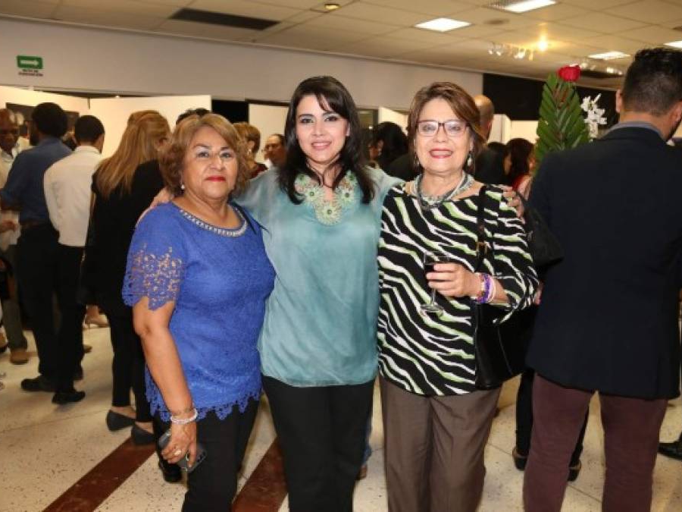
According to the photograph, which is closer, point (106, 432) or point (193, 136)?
point (193, 136)

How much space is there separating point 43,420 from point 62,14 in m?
6.28

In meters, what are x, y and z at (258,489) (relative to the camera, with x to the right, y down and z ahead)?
(-0.42, 1.17, 2.69)

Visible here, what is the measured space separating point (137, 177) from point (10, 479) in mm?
1685

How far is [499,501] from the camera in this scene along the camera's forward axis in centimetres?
261

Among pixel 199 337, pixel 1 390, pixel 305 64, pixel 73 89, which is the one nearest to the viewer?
pixel 199 337

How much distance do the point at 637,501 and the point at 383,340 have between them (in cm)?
105

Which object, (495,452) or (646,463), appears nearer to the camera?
(646,463)

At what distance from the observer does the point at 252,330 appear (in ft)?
5.79

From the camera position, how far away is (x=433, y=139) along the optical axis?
1.70m

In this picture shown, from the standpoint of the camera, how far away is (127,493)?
2.63 metres

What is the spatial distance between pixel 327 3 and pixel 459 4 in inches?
68.7

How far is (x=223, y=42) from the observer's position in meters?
9.25

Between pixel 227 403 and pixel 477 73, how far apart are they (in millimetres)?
12192

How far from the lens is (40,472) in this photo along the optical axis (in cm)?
280

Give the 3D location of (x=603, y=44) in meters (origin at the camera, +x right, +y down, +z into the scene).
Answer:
(4.62, -3.72, 9.65)

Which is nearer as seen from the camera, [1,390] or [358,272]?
[358,272]

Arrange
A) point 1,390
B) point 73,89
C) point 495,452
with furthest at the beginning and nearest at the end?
point 73,89
point 1,390
point 495,452

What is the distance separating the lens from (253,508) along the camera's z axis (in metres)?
2.53

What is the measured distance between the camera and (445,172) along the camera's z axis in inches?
66.9

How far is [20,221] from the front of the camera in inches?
146

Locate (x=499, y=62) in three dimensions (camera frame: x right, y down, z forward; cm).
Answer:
(328, -400, 1129)

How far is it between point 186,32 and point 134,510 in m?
7.87
